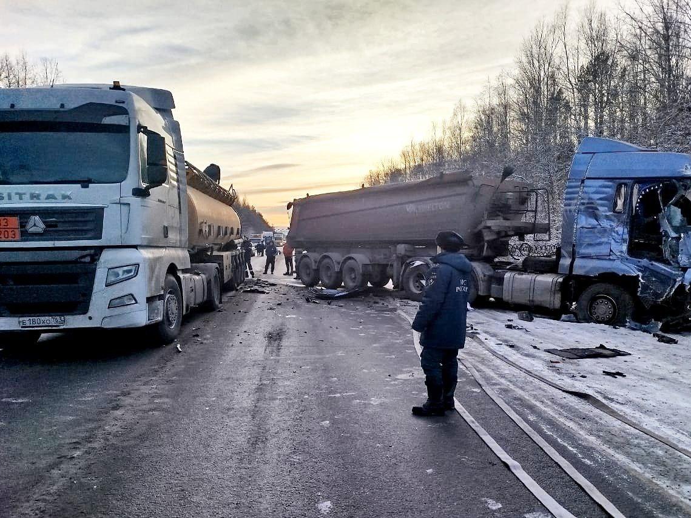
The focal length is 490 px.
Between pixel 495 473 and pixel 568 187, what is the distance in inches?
291

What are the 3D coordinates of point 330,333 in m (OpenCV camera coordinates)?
(-0.25, 1.27, 8.46)

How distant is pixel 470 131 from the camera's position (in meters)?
54.9

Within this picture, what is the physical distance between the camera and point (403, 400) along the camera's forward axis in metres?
4.80

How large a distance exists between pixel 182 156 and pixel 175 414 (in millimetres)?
5967

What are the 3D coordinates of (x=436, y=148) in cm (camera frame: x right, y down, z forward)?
(1164, -1407, 6310)

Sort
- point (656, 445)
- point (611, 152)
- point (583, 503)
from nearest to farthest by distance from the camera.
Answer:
point (583, 503)
point (656, 445)
point (611, 152)

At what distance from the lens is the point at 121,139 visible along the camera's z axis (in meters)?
6.43

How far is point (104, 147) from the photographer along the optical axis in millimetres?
6350

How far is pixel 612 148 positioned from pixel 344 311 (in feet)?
20.8

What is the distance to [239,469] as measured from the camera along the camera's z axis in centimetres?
334

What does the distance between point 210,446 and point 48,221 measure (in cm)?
388

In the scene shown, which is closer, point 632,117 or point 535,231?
point 535,231

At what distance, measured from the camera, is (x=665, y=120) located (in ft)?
57.2

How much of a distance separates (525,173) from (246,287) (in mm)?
25786

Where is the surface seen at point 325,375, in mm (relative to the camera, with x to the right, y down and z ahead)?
(-230, 1341, 5705)

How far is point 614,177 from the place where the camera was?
8743 mm

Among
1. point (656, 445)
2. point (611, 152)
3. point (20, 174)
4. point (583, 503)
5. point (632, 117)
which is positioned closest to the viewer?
point (583, 503)

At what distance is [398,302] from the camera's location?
41.8ft

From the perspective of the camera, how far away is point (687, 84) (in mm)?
18895

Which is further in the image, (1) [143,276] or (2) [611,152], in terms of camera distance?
(2) [611,152]

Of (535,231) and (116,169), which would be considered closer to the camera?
(116,169)

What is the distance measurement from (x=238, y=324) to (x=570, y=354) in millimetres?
5774
